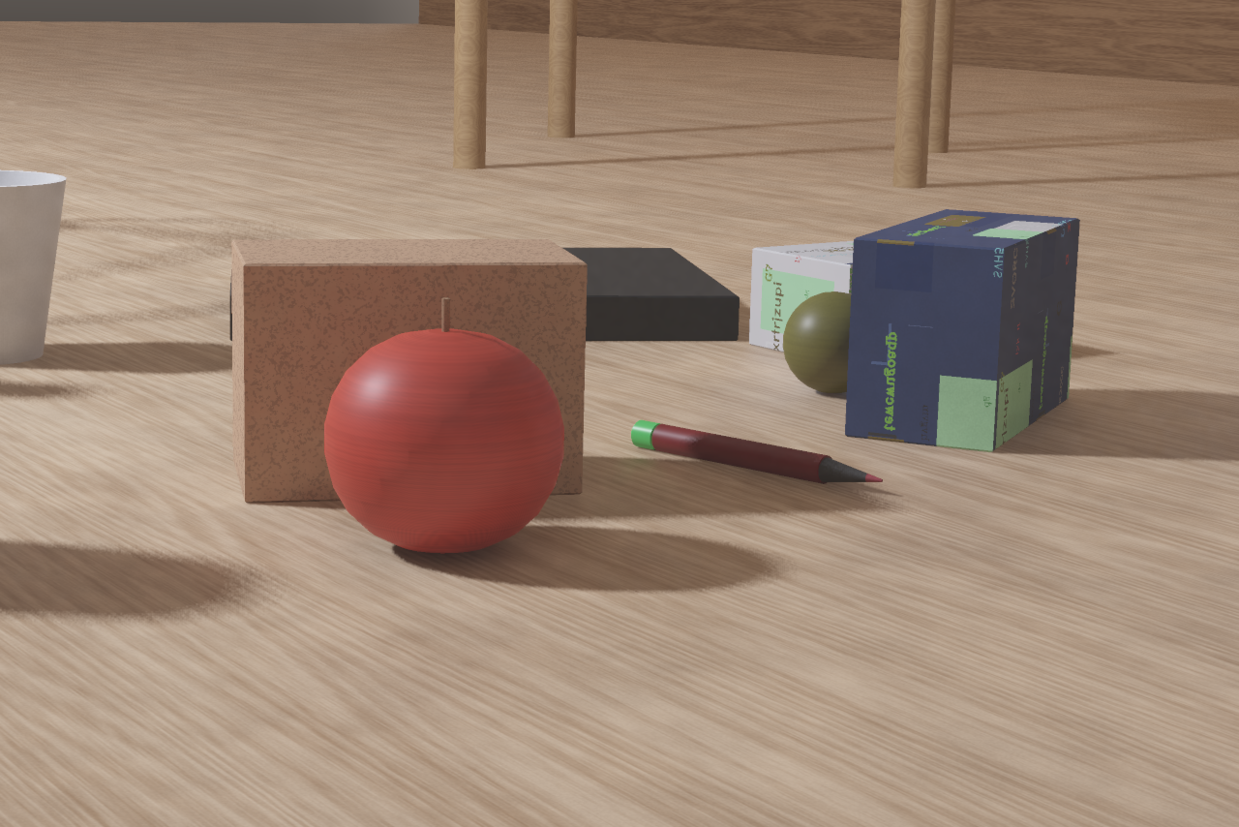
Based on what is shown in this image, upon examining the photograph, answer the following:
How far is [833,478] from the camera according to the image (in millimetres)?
815

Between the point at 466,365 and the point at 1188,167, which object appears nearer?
the point at 466,365

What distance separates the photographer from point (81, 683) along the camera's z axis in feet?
1.900

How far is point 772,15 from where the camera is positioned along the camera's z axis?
4.788m

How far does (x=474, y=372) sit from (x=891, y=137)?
1.852 metres

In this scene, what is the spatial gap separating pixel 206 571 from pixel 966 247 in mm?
334

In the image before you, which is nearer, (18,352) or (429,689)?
(429,689)

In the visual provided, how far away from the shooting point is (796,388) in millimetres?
1004

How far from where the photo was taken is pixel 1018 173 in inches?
81.89

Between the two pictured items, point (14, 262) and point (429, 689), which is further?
point (14, 262)

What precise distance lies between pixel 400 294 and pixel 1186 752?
32.5 centimetres

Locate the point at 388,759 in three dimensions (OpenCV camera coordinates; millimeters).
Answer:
(-53, 79, 530)

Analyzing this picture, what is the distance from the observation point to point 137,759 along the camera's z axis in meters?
0.526

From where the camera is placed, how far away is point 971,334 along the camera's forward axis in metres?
0.877

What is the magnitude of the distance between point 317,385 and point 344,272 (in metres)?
0.039

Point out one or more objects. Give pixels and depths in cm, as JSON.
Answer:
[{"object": "pen", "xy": [745, 453], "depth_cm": 83.7}, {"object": "ball", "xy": [820, 342], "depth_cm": 97.2}]

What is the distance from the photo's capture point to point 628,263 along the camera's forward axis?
122.8 centimetres

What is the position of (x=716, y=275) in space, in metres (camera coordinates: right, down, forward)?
(0.057, -0.081, 1.358)
